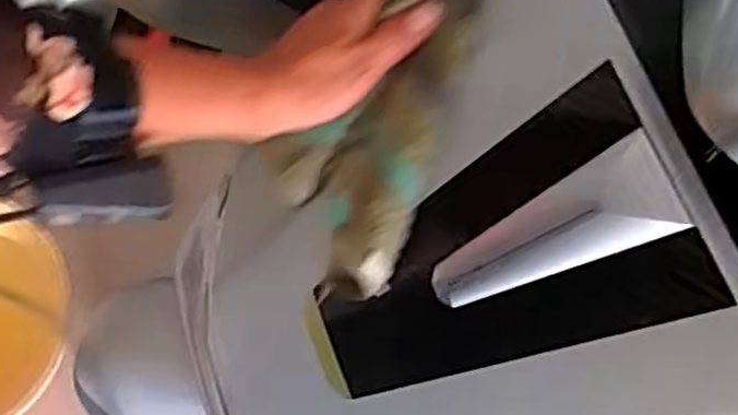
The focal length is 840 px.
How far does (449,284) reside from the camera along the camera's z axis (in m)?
0.490

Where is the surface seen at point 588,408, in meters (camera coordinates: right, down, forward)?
(0.113, 0.105, 0.449)

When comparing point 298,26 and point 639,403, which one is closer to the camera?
point 639,403

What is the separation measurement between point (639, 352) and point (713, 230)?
7.0 cm

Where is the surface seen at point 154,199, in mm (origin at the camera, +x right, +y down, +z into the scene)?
(-113, -4, 429)

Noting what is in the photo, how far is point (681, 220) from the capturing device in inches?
16.28

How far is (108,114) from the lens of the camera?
0.417 m

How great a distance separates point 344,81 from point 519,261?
0.142m

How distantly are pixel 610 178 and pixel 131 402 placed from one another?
0.680m

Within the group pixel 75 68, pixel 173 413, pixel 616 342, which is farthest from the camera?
pixel 173 413

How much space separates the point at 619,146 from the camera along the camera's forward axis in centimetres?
43.0

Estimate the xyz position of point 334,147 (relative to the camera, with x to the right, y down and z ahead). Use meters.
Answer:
(-0.023, -0.038, 0.538)

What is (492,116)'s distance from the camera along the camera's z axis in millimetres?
478

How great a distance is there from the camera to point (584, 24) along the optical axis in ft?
1.479

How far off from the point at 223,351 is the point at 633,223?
0.352 metres

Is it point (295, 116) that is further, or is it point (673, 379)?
point (295, 116)

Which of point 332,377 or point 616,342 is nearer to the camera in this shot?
point 616,342

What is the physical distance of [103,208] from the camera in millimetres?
413

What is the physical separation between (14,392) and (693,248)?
1029 mm

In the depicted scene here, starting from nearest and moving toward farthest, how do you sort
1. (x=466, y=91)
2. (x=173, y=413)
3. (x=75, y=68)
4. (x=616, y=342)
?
1. (x=75, y=68)
2. (x=616, y=342)
3. (x=466, y=91)
4. (x=173, y=413)

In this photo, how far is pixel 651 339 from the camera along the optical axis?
42.7cm

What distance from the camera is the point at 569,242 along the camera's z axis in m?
0.445

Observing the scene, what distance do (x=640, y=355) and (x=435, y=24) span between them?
21.6 centimetres
